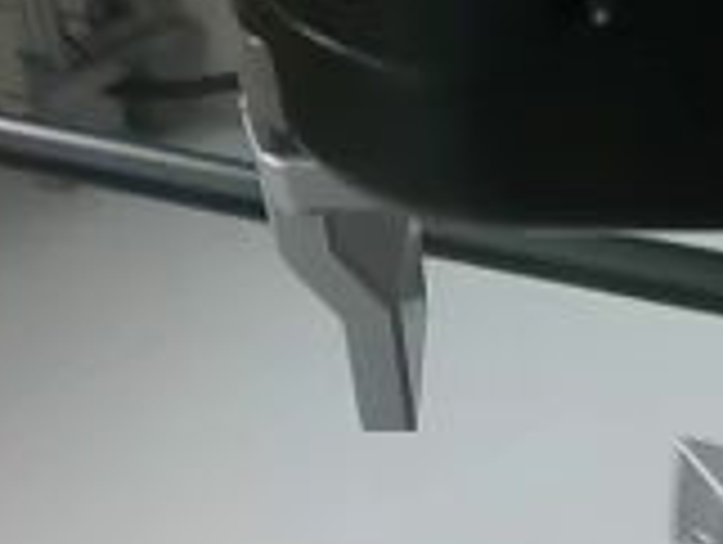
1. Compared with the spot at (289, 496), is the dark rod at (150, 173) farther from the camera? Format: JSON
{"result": false}
